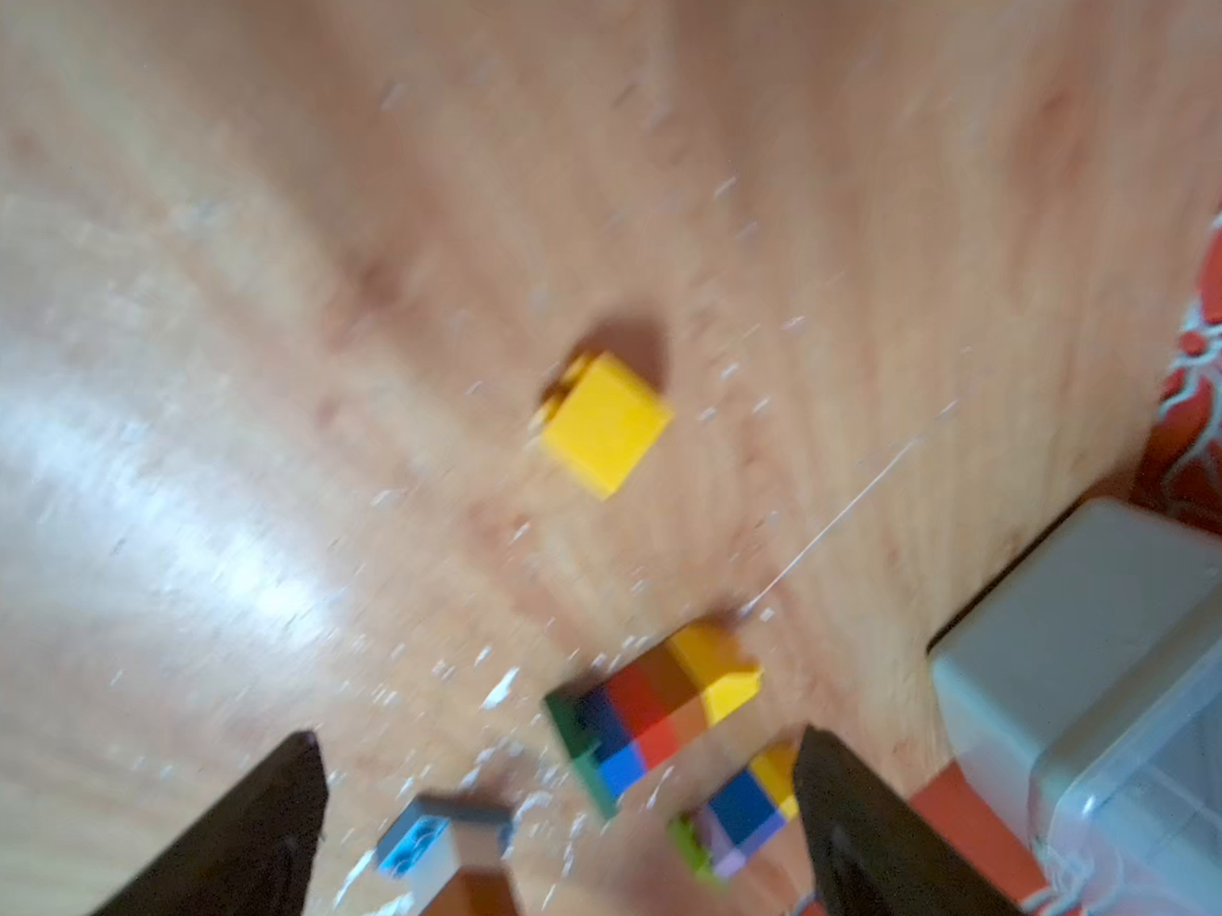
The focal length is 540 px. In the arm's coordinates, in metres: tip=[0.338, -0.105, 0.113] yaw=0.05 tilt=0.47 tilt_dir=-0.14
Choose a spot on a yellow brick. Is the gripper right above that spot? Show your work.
Yellow brick: pixel (608, 419)
Spot straight below the gripper: (412, 461)
Offset right in the picture ≈ 0.059 m
Offset up in the picture ≈ 0.011 m
Picture right, in the arm's axes = (cos(yaw), sin(yaw)) = (cos(0.05), sin(0.05)) = (0.999, 0.050)
Picture up, in the arm's axes = (-sin(yaw), cos(yaw)) = (-0.050, 0.999)
Move = offset right * picture right + offset up * picture up = 0.059 * (0.999, 0.050) + 0.011 * (-0.050, 0.999) = (0.058, 0.014) m
New position = tip + move = (0.338, -0.105) + (0.058, 0.014) = (0.396, -0.091) m
Distance to move = sqrt(0.058^2 + 0.014^2) = 0.060 m
Lined up (within 0.02 m)? 0.060 >= 0.02, so no
